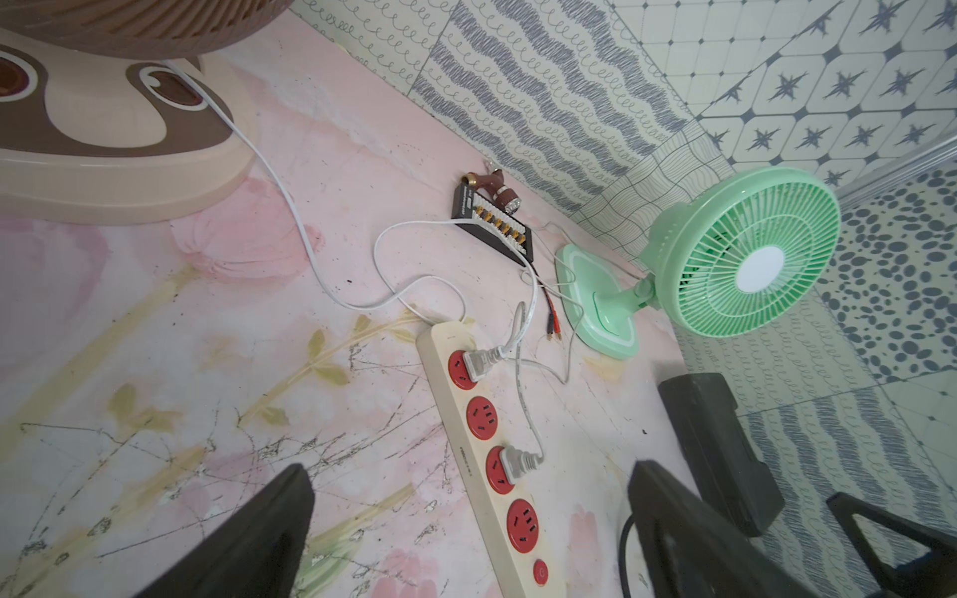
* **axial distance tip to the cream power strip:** 3.6 inches.
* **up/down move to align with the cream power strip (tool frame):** Down by 9.1 inches.
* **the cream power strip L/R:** Right.
